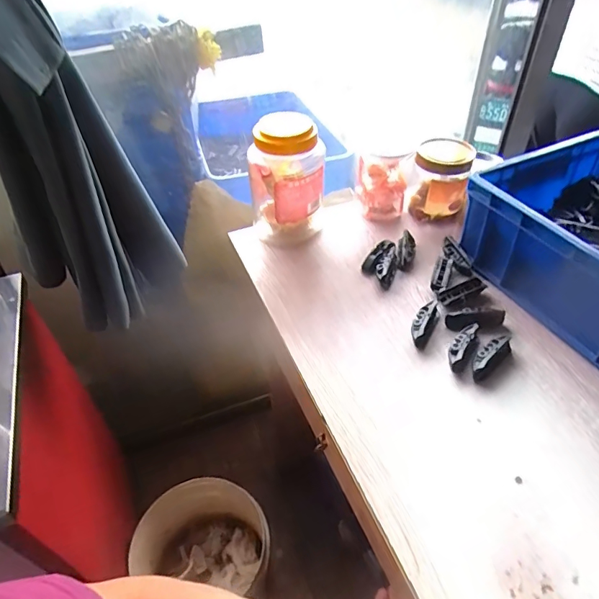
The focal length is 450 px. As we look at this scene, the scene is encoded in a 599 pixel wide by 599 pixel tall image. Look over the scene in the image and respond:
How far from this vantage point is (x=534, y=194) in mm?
636

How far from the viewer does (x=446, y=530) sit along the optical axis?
1.301ft

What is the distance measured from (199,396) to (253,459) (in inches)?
9.35

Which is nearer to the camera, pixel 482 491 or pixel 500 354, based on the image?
pixel 482 491

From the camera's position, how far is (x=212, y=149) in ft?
4.932

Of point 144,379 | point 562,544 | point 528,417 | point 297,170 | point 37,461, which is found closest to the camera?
point 562,544

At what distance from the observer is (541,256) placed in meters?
0.524

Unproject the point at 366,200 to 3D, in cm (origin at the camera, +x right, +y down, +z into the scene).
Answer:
(10.5, -15.5, 70.4)

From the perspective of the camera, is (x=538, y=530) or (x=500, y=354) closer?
(x=538, y=530)

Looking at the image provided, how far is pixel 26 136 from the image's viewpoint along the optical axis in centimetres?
56.5

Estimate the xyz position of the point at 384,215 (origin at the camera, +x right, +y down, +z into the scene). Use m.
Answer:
(0.136, -0.135, 0.724)

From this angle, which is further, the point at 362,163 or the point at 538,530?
the point at 362,163

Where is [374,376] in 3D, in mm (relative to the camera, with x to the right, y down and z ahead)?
(84, 87, 508)

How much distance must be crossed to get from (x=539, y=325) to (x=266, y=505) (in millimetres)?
849

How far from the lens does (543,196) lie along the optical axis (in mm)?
648

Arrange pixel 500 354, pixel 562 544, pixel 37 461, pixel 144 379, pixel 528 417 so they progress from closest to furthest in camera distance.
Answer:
pixel 562 544, pixel 528 417, pixel 500 354, pixel 37 461, pixel 144 379

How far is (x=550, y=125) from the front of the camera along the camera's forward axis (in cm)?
102.9

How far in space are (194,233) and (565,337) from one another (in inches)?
31.91

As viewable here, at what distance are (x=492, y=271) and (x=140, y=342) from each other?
0.922m

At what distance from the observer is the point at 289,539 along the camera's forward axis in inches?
43.30

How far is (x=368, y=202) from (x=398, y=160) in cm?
7.7

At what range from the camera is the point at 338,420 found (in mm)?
469

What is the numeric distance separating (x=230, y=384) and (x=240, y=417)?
0.104m
